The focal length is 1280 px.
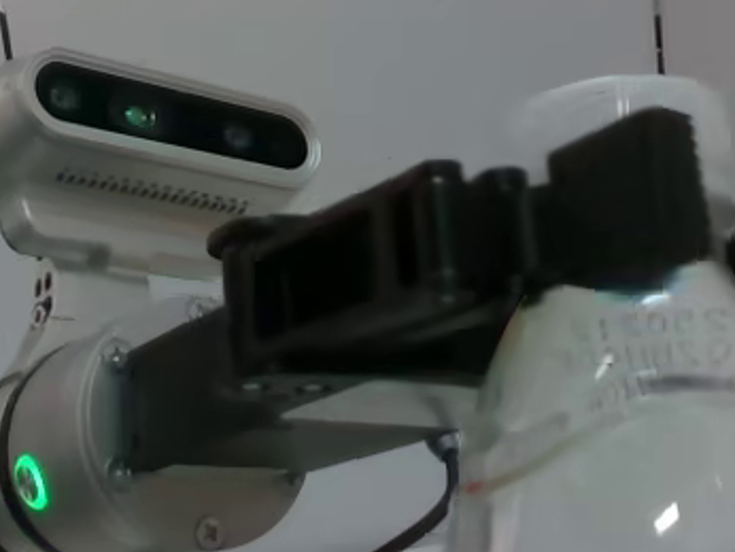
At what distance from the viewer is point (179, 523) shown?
0.976ft

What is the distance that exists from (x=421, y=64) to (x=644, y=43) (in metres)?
0.15

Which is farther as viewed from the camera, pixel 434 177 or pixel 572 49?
pixel 572 49

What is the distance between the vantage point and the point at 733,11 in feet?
2.46

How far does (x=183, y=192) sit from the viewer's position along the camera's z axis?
1.175 feet

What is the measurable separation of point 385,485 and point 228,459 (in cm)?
55.1

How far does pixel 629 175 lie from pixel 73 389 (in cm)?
15.4

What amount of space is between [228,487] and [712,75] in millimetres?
559

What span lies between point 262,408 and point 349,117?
1.797 ft

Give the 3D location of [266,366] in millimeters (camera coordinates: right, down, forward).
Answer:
(-17, 15, 213)

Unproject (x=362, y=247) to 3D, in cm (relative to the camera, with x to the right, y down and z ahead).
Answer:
(-0.1, -0.4, 19.9)

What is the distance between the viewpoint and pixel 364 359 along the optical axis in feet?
0.72

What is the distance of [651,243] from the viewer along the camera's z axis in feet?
0.62

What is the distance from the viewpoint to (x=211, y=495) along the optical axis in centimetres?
29.9

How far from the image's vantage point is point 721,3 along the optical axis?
75.9cm

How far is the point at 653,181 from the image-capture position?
0.618 ft

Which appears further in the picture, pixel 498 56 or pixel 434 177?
pixel 498 56

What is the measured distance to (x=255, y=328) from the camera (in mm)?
213

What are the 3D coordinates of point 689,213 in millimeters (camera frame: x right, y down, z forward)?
(47, -9, 189)

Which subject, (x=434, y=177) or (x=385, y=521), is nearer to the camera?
(x=434, y=177)

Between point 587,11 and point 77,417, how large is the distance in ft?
1.92
